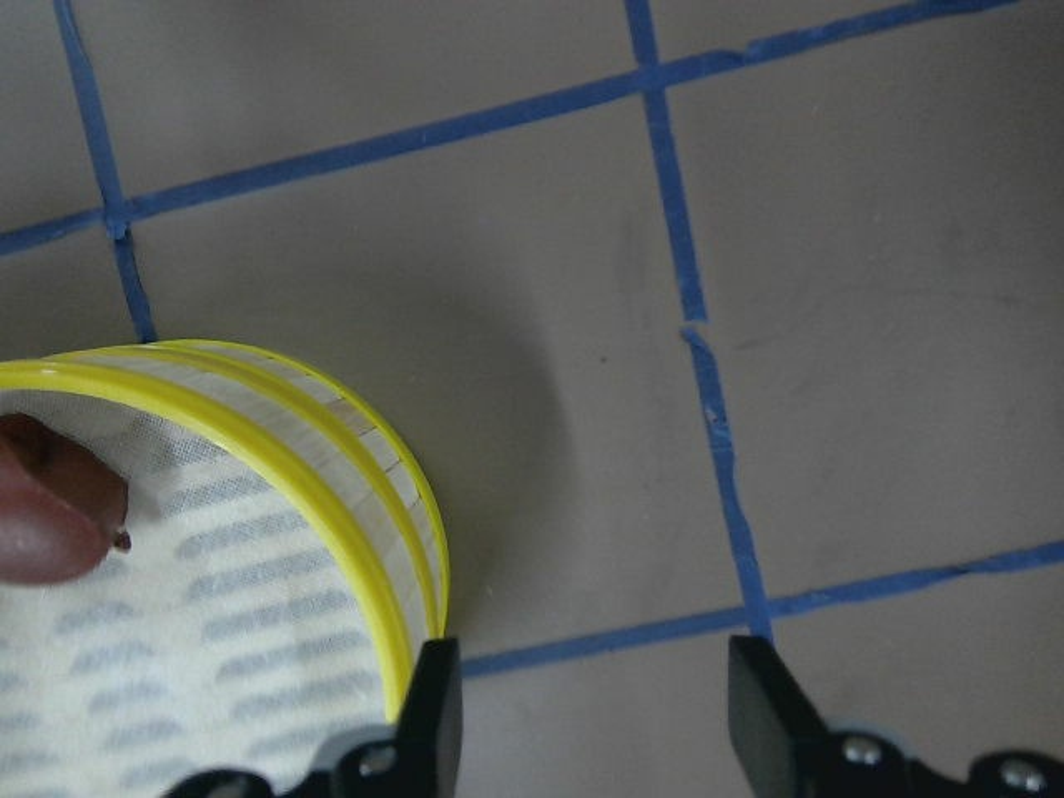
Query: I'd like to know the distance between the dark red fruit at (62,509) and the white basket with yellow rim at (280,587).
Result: 7.6 cm
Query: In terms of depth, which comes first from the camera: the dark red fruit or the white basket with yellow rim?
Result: The dark red fruit
